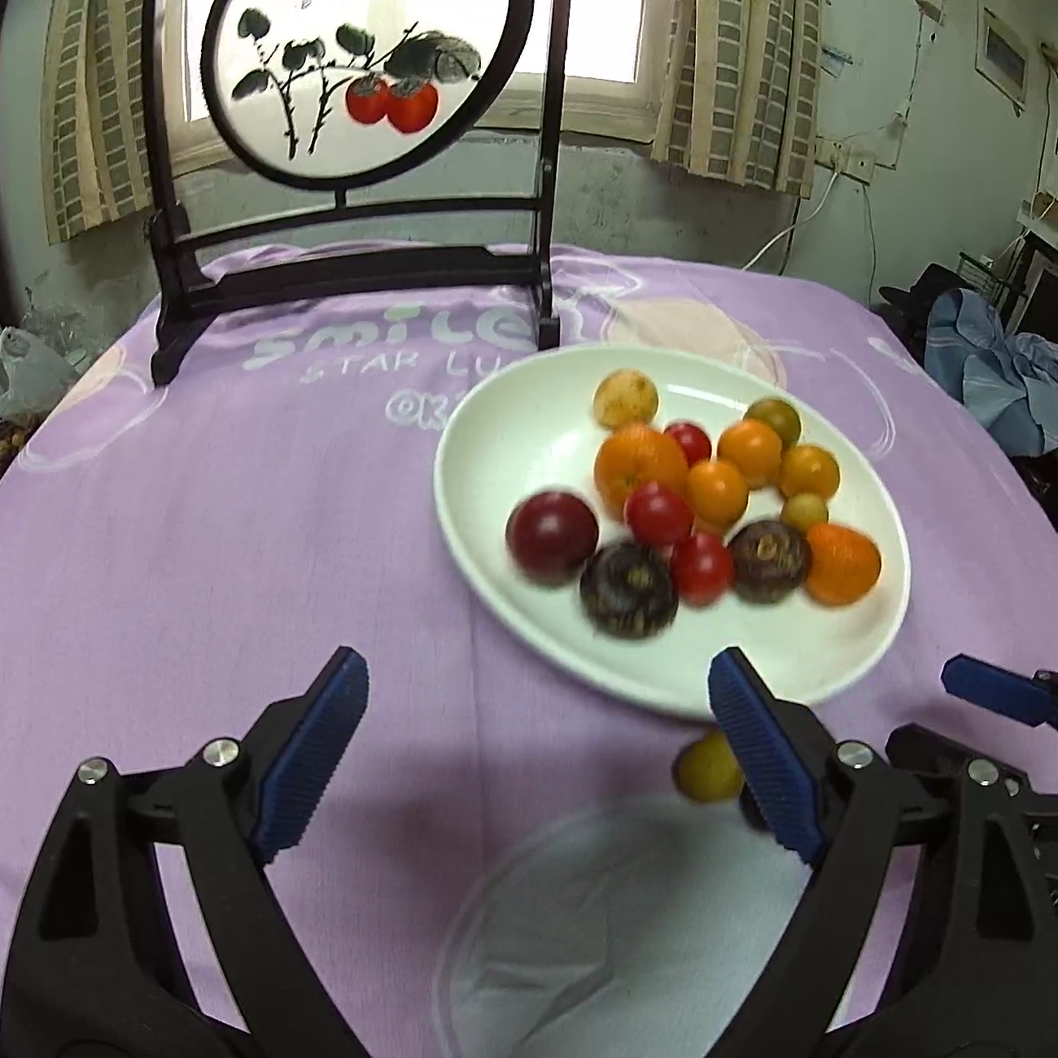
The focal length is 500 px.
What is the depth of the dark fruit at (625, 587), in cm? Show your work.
Physical size ≈ 4.0 cm
Opposite edges: (610, 544), (643, 637)
Size in the image = √((643 - 610)² + (637 - 544)²) = 99 px
Depth = focal length × physical size / size in the image = 500 × 4.0 / 99 = 20.2 cm
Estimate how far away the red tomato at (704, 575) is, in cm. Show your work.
Physical size ≈ 3.0 cm
Opposite edges: (686, 538), (717, 599)
Size in the image = √((717 - 686)² + (599 - 538)²) = 68 px
Depth = focal length × physical size / size in the image = 500 × 3.0 / 68 = 22.1 cm
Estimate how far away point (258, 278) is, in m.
0.362
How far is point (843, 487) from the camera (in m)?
0.266
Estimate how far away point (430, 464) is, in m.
0.270
